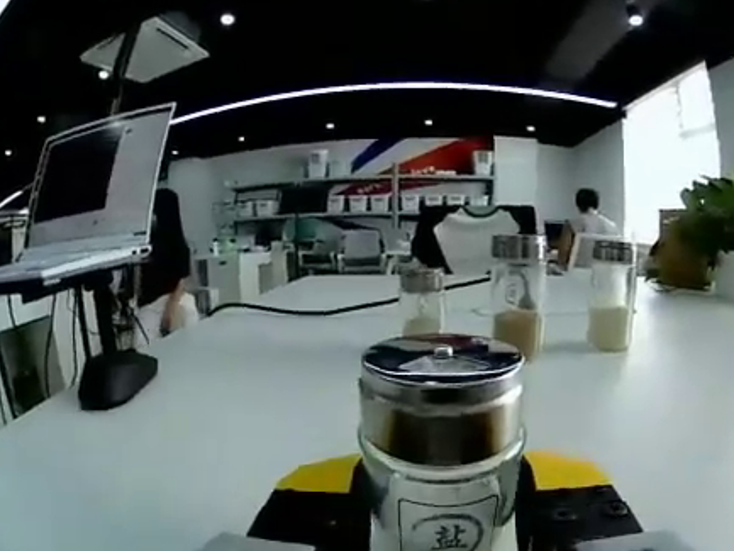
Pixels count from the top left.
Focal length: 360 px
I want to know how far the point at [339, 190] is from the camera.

Around 5274 mm

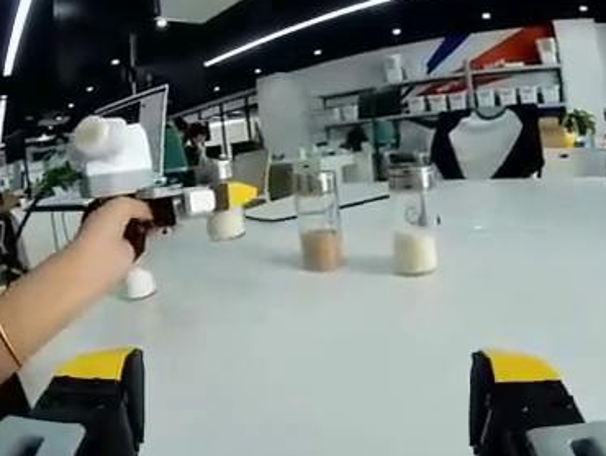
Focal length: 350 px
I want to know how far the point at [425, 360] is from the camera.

Around 229 mm

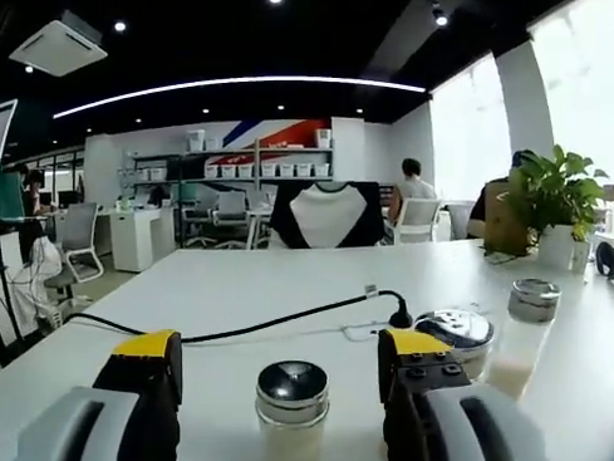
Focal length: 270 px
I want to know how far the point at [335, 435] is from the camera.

Around 175 mm

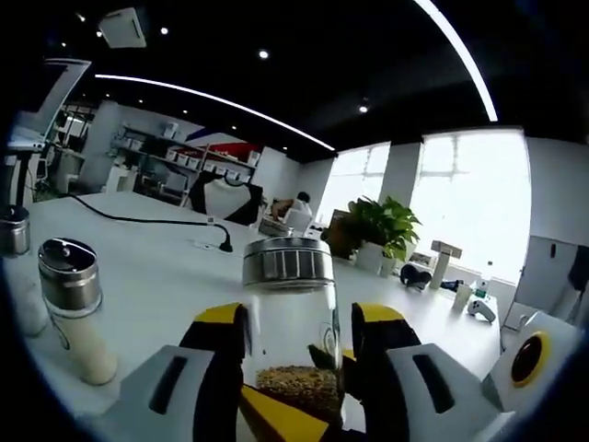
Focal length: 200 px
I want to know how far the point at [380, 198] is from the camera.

Around 2878 mm

